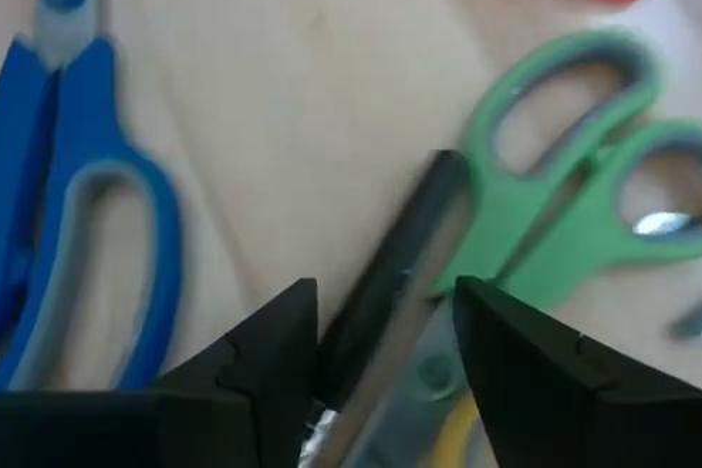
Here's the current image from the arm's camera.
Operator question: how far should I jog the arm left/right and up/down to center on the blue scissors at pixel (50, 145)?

Left: 3.4 inches, then up: 1.3 inches.

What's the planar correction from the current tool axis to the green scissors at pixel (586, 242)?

Right: 2.1 inches, then up: 0.3 inches.

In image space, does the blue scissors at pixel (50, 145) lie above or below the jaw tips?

Above.

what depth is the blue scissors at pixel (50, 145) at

4.6 inches.

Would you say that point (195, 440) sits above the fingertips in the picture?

No.

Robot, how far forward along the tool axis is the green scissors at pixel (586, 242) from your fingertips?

0.7 inches.

